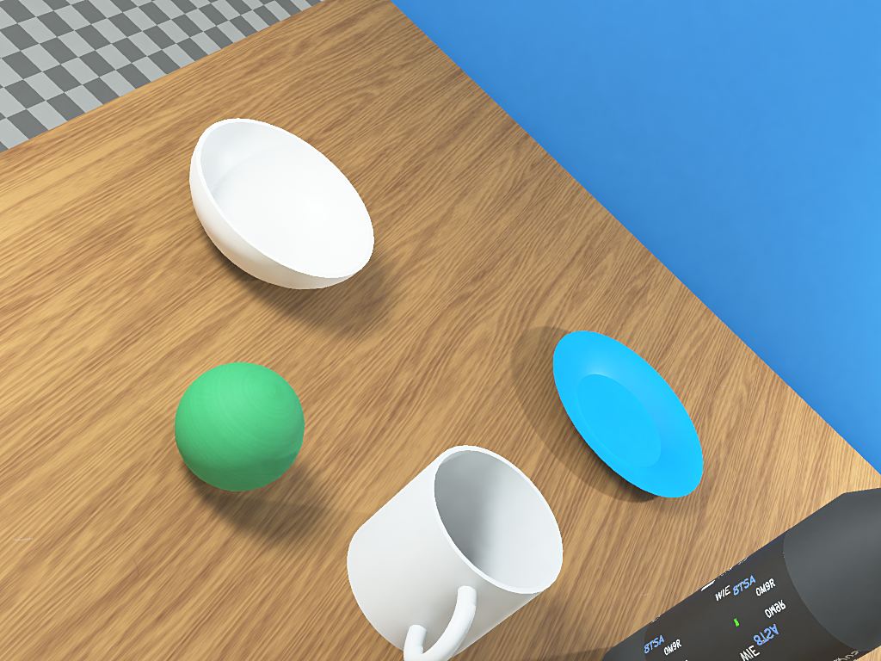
1. Range to the plate near (627, 414) (centimeters)?
The depth is 95.1 centimeters.
2. As seen in the photo, which lies farther from the camera: the mug near (432, 572) or the bowl near (278, 206)?
I think the bowl.
3. Does the camera see pixel (525, 600) from a shorter distance than pixel (314, 113)? True or false?
True
4. From where this photo was taken, how far away is the ball near (239, 426) (centimeters)?
Estimated at 62.0 centimeters.
5. Let me know the depth of pixel (577, 40). Report lengths in centimeters.
Its depth is about 112.4 centimeters.
6. Say how far the plate near (627, 414) is from the ball near (239, 426). Report lengths in centimeters.
approx 41.0 centimeters
